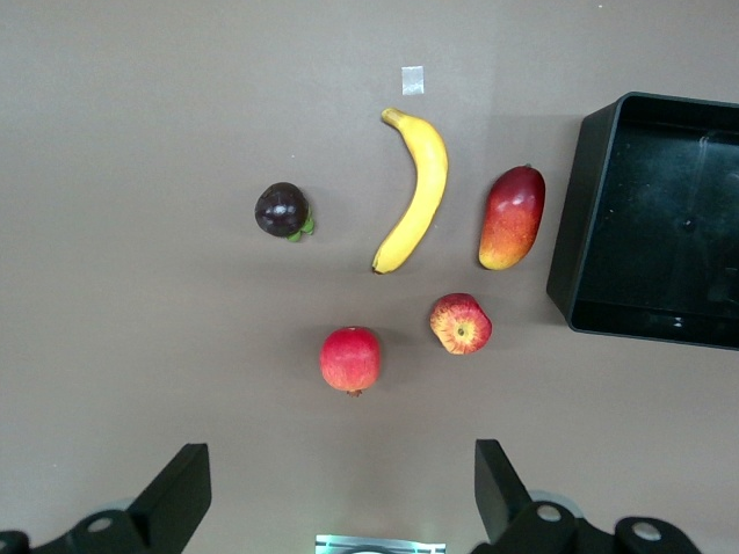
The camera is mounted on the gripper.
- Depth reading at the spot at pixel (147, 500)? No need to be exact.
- Depth: 12 centimetres.
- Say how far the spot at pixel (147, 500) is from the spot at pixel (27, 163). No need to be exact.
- My estimate is 60 centimetres.
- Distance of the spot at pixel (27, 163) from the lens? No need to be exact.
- Around 55 centimetres.
